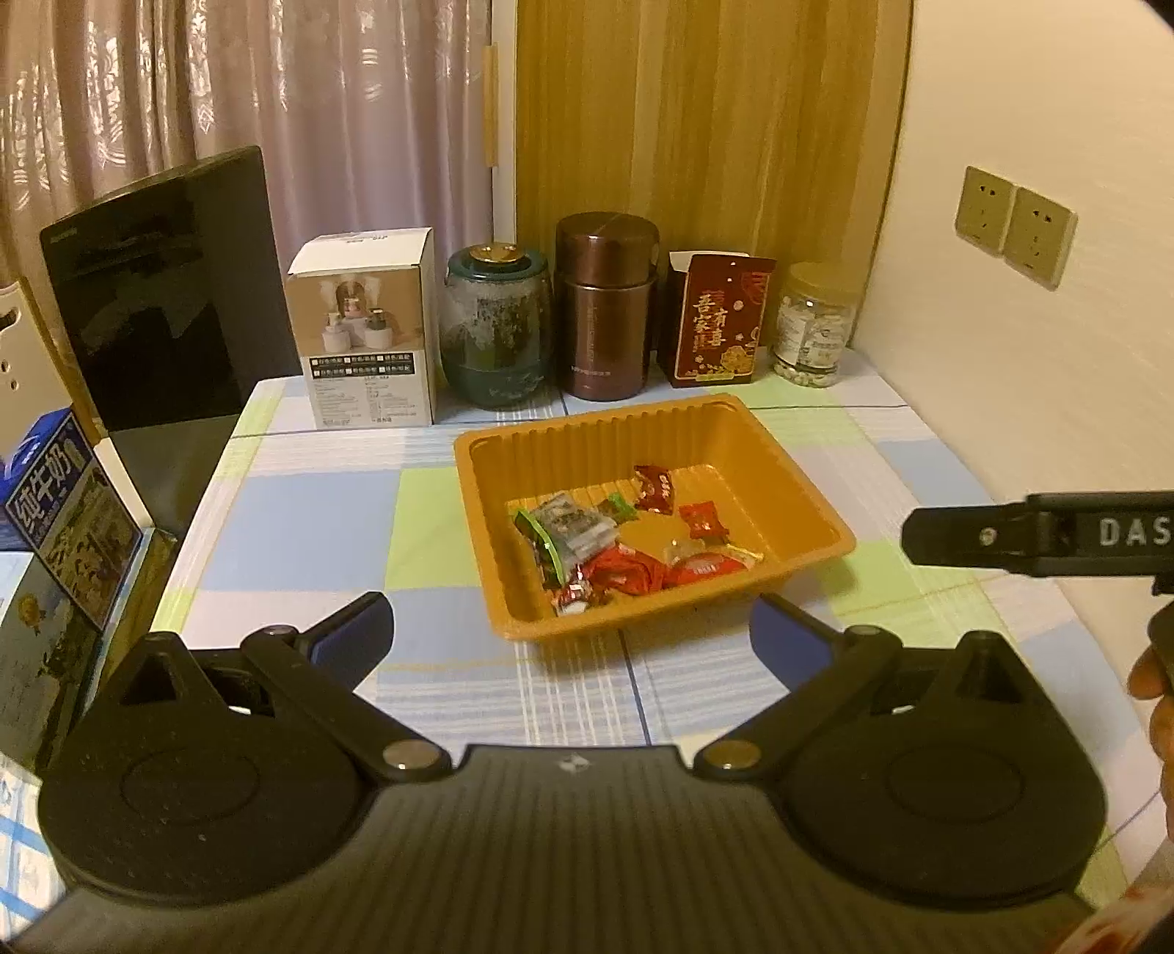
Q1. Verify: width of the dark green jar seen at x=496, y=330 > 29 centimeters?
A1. no

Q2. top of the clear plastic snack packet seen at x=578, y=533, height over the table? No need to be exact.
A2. It reaches 4 centimeters.

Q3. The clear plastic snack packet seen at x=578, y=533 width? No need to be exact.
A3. Something like 4 centimeters.

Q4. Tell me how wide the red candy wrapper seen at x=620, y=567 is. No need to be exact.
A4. Somewhere near 4 centimeters.

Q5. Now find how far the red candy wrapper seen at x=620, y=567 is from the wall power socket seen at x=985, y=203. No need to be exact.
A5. Best guess: 58 centimeters.

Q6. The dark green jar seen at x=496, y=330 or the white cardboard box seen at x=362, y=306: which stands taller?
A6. The white cardboard box is taller.

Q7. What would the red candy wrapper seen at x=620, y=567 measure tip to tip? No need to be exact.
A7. I'd put the red candy wrapper seen at x=620, y=567 at 6 centimeters.

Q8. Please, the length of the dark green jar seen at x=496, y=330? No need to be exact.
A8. 18 centimeters.

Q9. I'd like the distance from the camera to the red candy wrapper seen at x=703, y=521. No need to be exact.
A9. It's 46 centimeters away.

